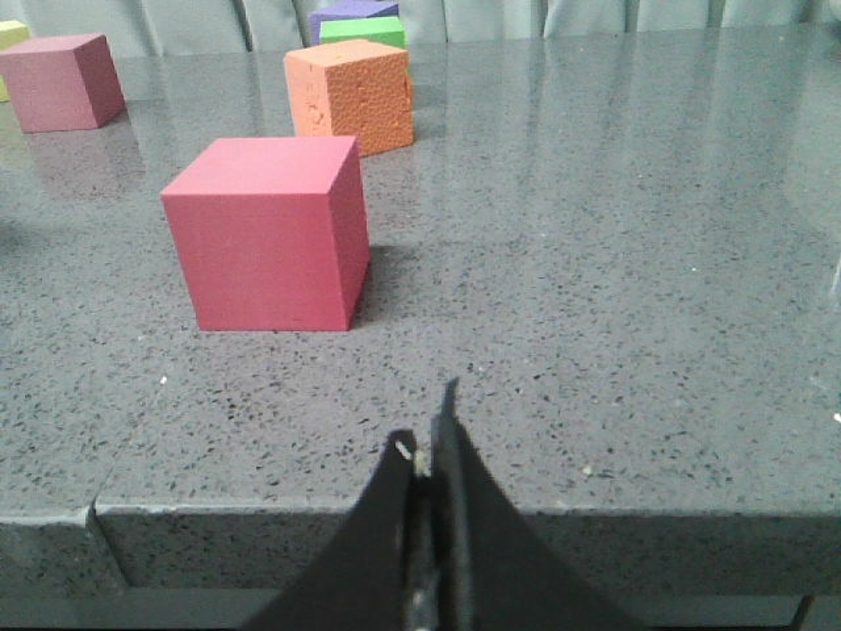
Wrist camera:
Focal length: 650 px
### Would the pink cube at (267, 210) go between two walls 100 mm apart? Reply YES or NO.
YES

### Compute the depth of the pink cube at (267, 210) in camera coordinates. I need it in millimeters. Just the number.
233

